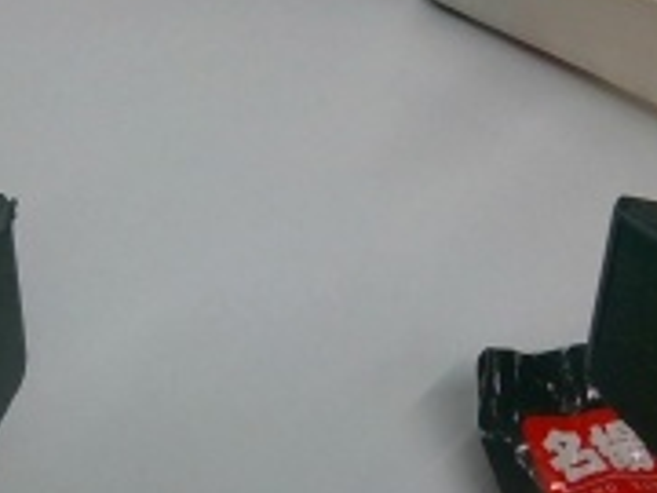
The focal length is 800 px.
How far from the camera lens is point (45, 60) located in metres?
0.346

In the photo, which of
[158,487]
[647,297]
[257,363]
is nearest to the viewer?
[647,297]

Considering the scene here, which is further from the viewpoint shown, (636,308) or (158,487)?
(158,487)

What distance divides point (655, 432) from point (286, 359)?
0.537 ft

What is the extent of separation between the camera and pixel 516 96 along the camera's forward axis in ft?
1.213

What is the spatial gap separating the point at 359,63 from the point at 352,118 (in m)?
0.042

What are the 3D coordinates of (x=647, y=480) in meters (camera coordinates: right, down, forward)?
(0.089, 0.066, 0.228)

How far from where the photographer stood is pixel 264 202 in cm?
30.1

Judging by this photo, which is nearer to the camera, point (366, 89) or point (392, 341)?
point (392, 341)

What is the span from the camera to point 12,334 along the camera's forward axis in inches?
3.73

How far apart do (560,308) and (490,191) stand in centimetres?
6.0

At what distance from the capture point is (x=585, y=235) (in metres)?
0.312

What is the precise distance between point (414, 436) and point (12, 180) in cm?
17.4

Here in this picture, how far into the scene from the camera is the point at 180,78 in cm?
35.0

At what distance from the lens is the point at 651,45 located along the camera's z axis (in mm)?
349

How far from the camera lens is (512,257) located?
0.298 metres

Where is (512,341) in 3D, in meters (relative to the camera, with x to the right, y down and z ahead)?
(0.061, 0.032, 0.271)

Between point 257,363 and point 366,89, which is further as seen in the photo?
point 366,89

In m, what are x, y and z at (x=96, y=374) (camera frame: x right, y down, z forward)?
(-0.072, 0.039, 0.238)

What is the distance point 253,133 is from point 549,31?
0.150 meters

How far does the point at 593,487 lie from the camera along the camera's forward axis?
0.730 feet

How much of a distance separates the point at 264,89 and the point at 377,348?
14.4 cm

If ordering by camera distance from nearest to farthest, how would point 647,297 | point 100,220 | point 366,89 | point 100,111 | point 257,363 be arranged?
point 647,297 < point 257,363 < point 100,220 < point 100,111 < point 366,89
